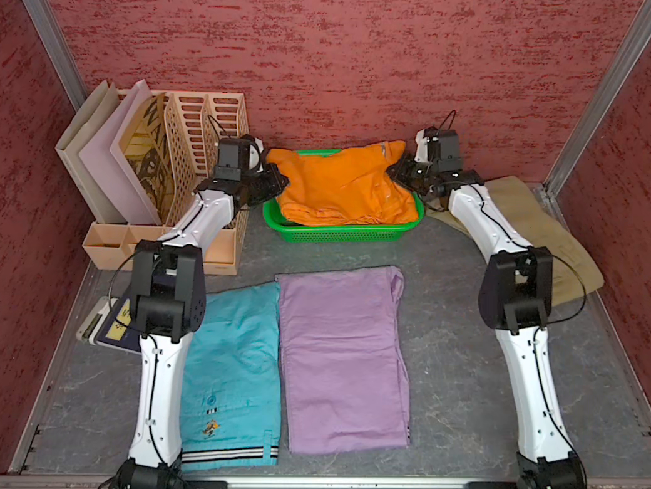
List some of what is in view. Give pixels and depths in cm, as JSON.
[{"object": "brown patterned book", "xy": [144, 148], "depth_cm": 99.8}, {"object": "teal folded shorts", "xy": [231, 412], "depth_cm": 82.3}, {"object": "lilac folder", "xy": [128, 202], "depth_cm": 97.5}, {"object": "grey folder", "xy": [69, 149], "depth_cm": 86.8}]
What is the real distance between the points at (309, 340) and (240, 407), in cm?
18.5
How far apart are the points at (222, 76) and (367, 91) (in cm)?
33.0
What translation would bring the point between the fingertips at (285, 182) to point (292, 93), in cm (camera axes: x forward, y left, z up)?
-0.7, -1.7, 20.5
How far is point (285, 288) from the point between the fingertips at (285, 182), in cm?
24.6
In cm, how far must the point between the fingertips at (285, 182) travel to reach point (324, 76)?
25.2
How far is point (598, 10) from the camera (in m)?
0.906
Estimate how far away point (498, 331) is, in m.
0.710
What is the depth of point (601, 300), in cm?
107.0
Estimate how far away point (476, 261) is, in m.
1.085
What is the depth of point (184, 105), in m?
1.074
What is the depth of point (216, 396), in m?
0.846
